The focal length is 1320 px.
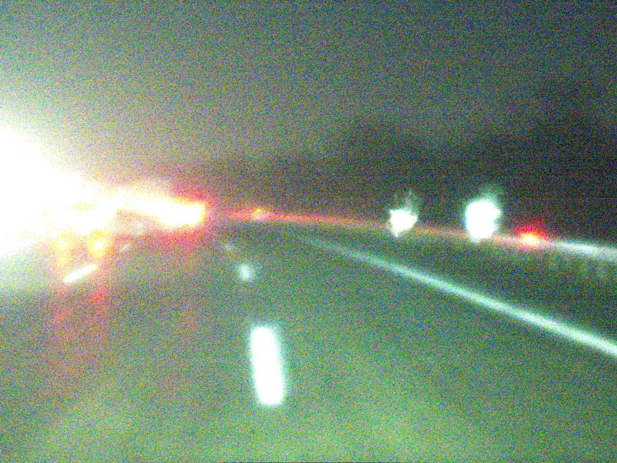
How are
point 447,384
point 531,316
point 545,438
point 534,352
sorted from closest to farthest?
point 545,438
point 447,384
point 534,352
point 531,316

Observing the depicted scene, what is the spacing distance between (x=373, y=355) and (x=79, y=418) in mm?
4700

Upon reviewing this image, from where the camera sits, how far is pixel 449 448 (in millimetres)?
8510

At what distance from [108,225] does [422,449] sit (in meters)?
46.8

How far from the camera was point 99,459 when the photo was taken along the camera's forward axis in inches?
321

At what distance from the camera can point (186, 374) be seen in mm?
12282

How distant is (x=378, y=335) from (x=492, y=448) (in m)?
7.26

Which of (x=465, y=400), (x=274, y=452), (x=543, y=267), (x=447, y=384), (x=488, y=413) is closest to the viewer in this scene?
(x=274, y=452)

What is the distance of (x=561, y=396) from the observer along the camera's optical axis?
1095cm

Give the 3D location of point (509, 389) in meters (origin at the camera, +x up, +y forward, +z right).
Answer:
(-1.34, 11.22, 1.71)

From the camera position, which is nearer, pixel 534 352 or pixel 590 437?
pixel 590 437

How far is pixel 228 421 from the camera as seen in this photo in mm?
9290

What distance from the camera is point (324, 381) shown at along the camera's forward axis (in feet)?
37.3

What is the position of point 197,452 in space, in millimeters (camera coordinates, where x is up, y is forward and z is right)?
(-1366, 8224, -689)

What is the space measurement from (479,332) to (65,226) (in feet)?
131

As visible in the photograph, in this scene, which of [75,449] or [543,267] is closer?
[75,449]

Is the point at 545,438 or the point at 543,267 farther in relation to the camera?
the point at 543,267

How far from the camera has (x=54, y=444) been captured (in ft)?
28.1

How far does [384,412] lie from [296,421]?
0.75 metres

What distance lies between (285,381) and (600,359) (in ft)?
11.5

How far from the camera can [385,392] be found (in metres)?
11.1

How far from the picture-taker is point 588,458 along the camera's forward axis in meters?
8.17

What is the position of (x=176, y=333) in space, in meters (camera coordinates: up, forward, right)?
(-1.23, 16.02, -1.60)
